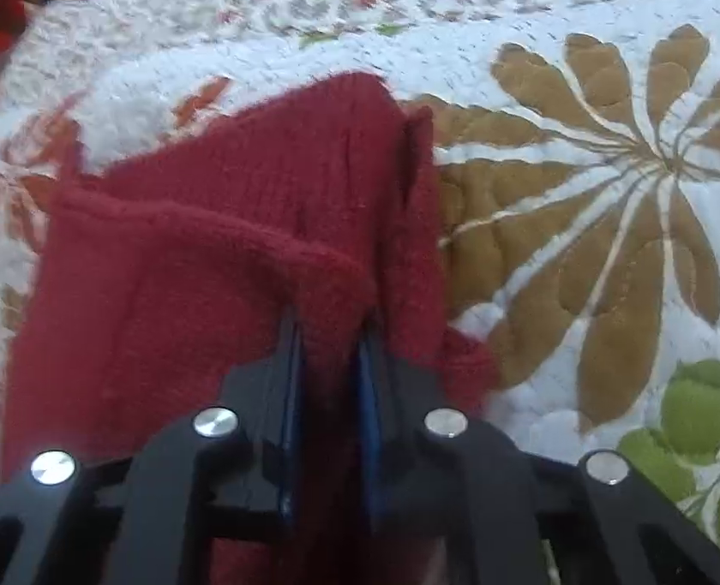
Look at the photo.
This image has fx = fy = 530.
Prompt: Estimate how far from the lens the spot at 47,565 is.
Response: 5.2 cm

Prompt: Find the distance between the spot at 198,454 and the camera.
Response: 7.4 cm

Prompt: Quick check: how far is the spot at 709,124 from the spot at 323,208?
Response: 10.8 cm

